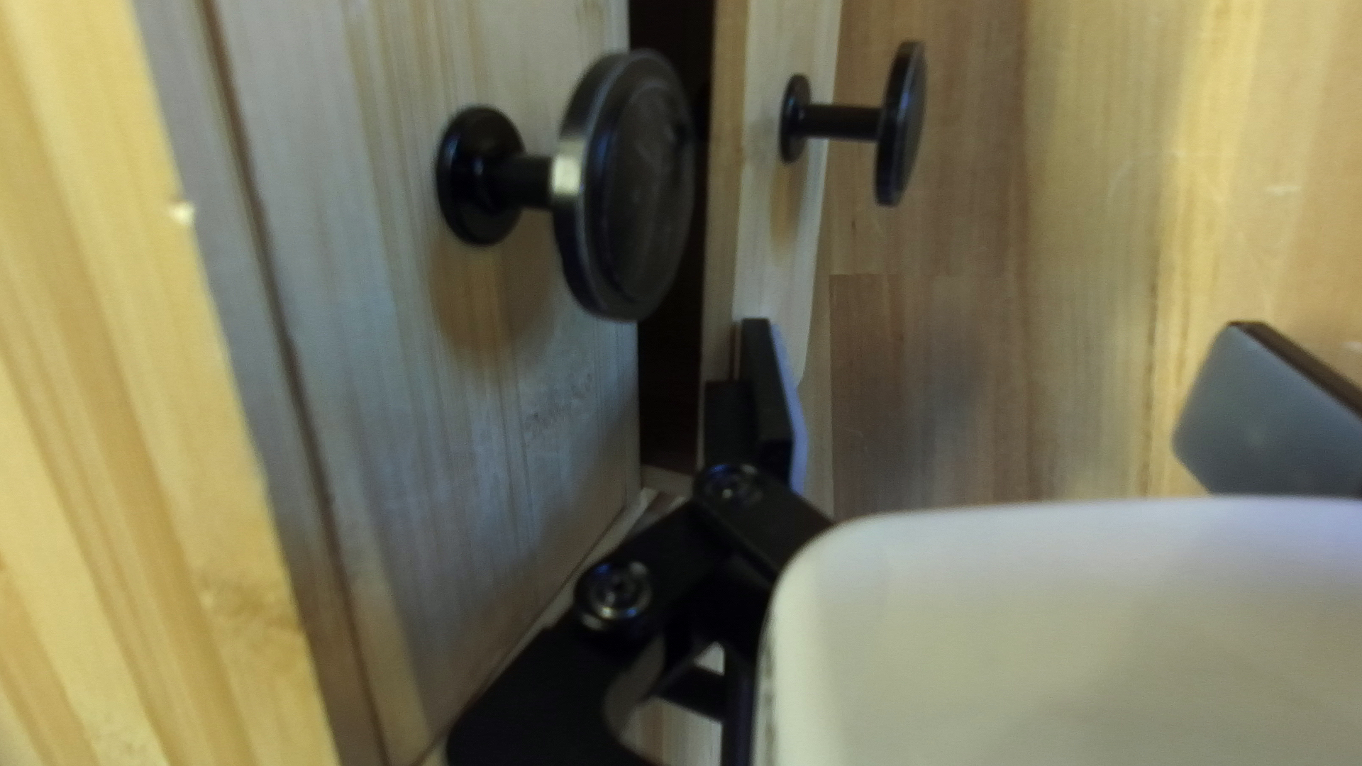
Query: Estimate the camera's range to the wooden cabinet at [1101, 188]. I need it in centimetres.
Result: 17.7 centimetres.
